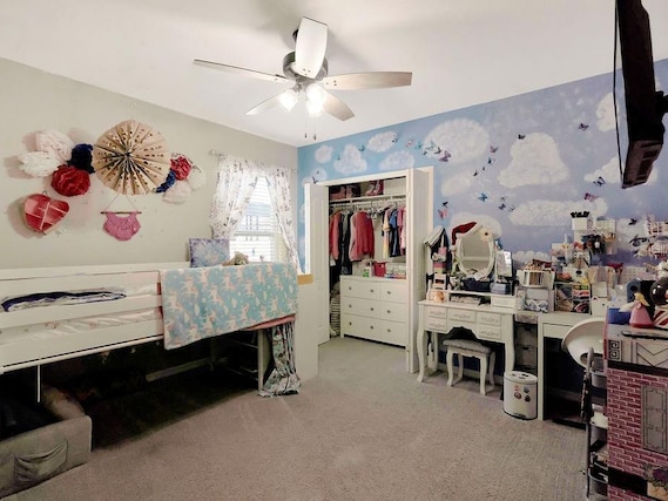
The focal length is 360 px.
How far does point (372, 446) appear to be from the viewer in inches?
87.1

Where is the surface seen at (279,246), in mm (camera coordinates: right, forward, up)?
(-672, 4503, 44)

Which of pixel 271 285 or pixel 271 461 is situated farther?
pixel 271 285

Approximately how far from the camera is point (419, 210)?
11.6 ft

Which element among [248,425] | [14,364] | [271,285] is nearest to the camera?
[14,364]

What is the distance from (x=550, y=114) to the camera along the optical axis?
9.75 feet

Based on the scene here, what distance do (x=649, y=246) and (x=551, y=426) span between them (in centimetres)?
143

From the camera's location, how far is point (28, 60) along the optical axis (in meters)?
2.48

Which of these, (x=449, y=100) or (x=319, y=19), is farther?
(x=449, y=100)

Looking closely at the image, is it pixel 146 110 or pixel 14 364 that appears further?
pixel 146 110

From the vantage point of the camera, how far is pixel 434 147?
11.8ft

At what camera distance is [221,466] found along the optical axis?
203cm

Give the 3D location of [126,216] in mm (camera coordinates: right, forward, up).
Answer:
(-1760, 3067, 288)

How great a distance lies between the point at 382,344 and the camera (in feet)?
14.4

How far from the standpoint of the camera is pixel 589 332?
1.80 meters

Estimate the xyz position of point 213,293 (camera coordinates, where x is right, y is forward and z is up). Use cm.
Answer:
(-84, 251, -30)

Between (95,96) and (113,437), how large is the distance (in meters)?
2.53

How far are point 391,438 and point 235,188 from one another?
9.24 feet

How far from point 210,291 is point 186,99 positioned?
5.86 feet

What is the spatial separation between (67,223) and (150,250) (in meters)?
0.66

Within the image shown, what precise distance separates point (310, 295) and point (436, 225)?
1.44 metres

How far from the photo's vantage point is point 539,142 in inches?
119

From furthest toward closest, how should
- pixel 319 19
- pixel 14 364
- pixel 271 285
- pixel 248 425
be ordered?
pixel 271 285
pixel 248 425
pixel 319 19
pixel 14 364
